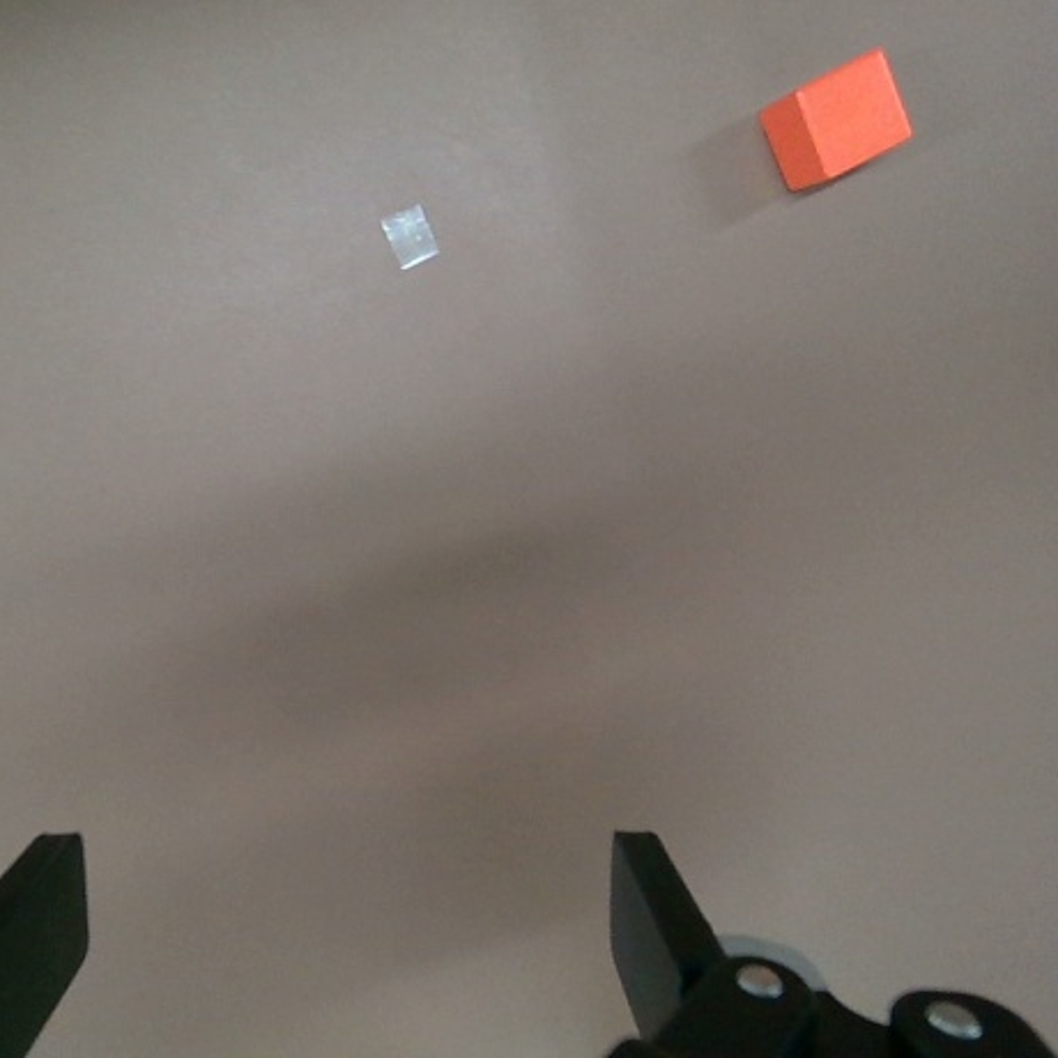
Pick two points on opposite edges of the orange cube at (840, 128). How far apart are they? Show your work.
Physical size ~ 4.9 cm
Opposite edges: (816, 81), (859, 165)
Size in pixels = sqrt((859 - 816)**2 + (165 - 81)**2) = 94 px
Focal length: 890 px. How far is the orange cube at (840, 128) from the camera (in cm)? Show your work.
Depth = focal length * physical size / size in pixels = 890 * 4.9 / 94 = 46.4 cm
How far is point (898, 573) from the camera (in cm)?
56.5
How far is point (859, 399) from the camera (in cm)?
54.2
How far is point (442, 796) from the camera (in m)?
0.587
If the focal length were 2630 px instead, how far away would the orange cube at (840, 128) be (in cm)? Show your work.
Depth = focal length * physical size / size in pixels = 2630 * 4.9 / 94 = 137.1 cm
